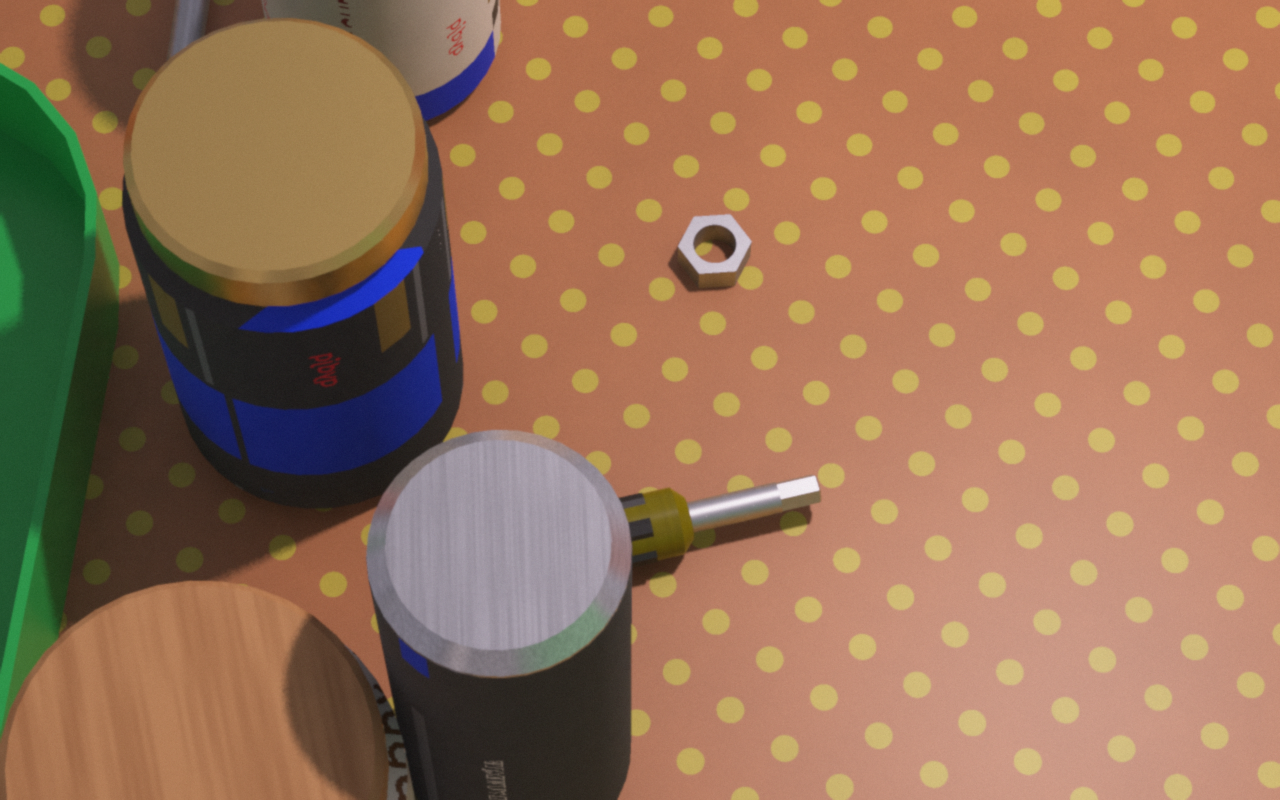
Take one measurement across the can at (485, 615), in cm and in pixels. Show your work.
Real size ≈ 5.2 cm
Edges: (375, 615), (631, 615)
Apparent size = 631 - 375 = 256 px
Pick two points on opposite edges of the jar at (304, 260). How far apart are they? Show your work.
Real size ≈ 6.9 cm
Edges: (150, 308), (446, 217)
Apparent size = √((446 - 150)² + (308 - 217)²) = 310 px
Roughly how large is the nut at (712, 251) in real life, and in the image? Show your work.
Real size ≈ 1.8 cm
Edges: (678, 253), (750, 249)
Apparent size = √((750 - 678)² + (253 - 249)²) = 72 px
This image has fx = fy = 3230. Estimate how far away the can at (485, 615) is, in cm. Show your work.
Distance from the camera = focal length × real size / apparent size = 3230 × 5.2 / 256 = 65.6 cm
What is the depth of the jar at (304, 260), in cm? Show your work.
Distance from the camera = focal length × real size / apparent size = 3230 × 6.9 / 310 = 71.9 cm
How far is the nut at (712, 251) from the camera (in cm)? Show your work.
Distance from the camera = focal length × real size / apparent size = 3230 × 1.8 / 72 = 80.8 cm
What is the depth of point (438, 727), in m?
0.675
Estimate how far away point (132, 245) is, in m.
0.701
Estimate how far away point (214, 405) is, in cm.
74.1
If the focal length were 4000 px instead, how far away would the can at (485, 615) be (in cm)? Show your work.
Distance from the camera = focal length × real size / apparent size = 4000 × 5.2 / 256 = 81.2 cm
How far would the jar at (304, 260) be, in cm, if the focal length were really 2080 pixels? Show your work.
Distance from the camera = focal length × real size / apparent size = 2080 × 6.9 / 310 = 46.3 cm
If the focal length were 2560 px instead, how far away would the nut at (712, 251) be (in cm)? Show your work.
Distance from the camera = focal length × real size / apparent size = 2560 × 1.8 / 72 = 64.0 cm
